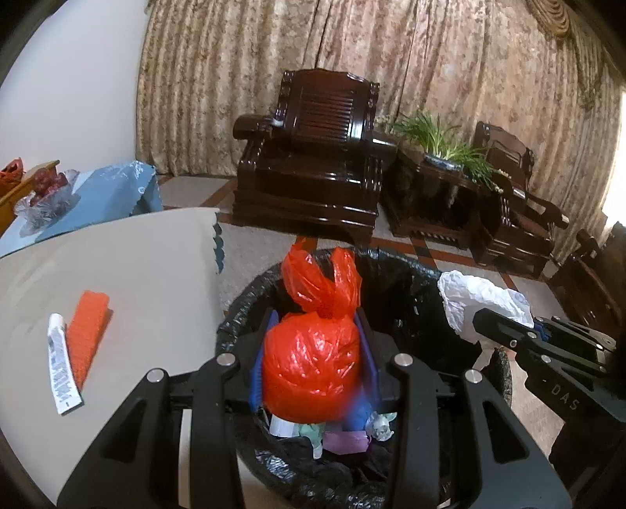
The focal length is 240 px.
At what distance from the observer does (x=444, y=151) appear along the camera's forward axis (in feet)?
4.189

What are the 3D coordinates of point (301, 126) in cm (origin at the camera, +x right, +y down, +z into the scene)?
(-10.0, -93.4, 154.0)

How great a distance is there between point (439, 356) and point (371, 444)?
0.193m

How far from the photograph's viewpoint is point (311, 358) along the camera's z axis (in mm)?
81

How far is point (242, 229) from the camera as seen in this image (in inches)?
52.64

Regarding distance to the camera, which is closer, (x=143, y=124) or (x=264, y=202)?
(x=264, y=202)

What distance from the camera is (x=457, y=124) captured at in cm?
150.6

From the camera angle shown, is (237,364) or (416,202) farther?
(416,202)

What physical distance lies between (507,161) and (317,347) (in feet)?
7.647

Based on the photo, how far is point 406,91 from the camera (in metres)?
1.409

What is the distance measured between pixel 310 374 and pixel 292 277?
4.6 cm

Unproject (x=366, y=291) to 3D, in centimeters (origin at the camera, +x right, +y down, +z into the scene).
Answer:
(7.7, 5.2, 35.8)

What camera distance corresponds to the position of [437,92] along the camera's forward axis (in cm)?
138.4

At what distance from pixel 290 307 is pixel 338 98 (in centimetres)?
167.8

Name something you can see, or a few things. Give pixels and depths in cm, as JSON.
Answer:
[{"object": "worktop", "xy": [129, 259], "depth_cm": 30.7}, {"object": "bin", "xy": [395, 274], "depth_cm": 34.2}]

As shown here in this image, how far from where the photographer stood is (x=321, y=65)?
139.0cm

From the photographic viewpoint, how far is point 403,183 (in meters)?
1.459

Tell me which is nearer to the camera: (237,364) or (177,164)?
(237,364)
